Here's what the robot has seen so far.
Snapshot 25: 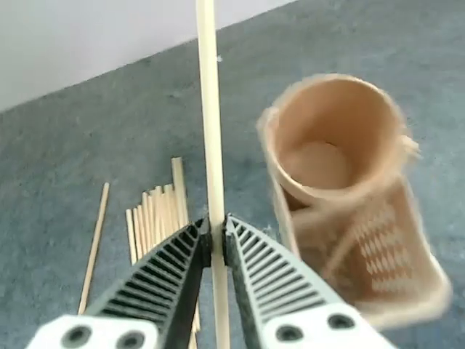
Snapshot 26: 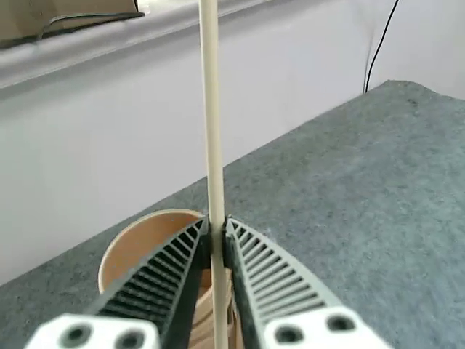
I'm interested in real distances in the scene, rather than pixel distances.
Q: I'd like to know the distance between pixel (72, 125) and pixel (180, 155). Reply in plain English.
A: Close to 15.8 cm.
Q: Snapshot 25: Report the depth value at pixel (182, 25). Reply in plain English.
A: 43.7 cm from the camera.
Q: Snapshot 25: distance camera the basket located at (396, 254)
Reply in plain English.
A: 22.7 cm, roughly.
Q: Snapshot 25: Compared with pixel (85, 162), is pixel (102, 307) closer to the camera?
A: yep
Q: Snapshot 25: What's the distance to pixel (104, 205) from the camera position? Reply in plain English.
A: Pixel (104, 205) sits about 38.7 cm away.
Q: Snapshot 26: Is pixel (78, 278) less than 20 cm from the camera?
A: nope
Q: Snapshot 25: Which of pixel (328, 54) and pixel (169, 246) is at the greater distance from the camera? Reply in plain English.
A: It would be pixel (328, 54).
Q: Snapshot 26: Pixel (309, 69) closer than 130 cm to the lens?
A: yep
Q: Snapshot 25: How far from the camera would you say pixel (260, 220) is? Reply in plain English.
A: Its depth is about 35.6 cm.
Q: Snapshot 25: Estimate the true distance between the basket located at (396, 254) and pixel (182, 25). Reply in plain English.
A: About 37.4 cm apart.
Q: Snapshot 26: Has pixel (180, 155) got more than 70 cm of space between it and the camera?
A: nope
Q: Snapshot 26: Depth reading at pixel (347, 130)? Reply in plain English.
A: About 59.2 cm from the camera.
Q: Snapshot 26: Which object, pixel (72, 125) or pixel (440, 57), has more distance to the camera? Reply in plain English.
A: Pixel (440, 57) is deeper.
